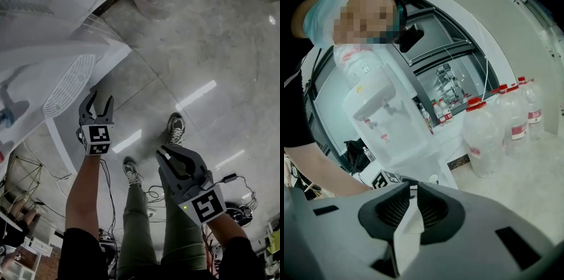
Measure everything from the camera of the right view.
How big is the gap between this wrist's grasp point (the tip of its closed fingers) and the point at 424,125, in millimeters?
249

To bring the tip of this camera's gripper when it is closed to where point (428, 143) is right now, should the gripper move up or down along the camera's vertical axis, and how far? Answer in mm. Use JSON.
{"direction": "up", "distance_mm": 40}

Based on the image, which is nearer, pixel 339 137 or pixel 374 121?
pixel 374 121

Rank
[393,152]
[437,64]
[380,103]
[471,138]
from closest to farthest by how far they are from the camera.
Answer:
[380,103] → [393,152] → [471,138] → [437,64]

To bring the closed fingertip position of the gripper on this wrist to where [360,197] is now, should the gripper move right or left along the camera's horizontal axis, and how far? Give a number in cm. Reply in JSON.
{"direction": "left", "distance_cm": 3.3}

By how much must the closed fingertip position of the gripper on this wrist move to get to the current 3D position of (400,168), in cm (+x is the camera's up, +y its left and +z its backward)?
(-8.7, 9.4, -27.9)

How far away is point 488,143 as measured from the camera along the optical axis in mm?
408

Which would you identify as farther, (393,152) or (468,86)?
(468,86)

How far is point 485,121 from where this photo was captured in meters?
0.384

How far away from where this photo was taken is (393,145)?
1.278 feet

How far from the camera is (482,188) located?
1.501 ft

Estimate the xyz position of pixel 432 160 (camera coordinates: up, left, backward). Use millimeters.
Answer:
(-114, -48, -456)

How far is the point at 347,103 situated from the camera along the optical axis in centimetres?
27.9

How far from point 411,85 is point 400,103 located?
0.643 m

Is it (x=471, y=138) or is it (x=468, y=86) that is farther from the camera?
(x=468, y=86)

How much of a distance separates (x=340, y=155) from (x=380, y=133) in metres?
1.567

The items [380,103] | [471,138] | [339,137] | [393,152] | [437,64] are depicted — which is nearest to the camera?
[380,103]

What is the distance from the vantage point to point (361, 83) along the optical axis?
25.2 cm

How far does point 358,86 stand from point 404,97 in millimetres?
218

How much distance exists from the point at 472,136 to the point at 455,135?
0.640ft

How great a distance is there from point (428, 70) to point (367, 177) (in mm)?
1578

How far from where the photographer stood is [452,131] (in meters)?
0.656

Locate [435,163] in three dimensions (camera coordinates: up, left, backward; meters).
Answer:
(-0.135, -0.065, -0.466)

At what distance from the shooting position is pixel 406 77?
75.3 centimetres

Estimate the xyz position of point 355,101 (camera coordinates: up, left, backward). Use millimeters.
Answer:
(176, 303, -277)

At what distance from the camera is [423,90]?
2.661ft

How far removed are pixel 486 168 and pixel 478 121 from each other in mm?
328
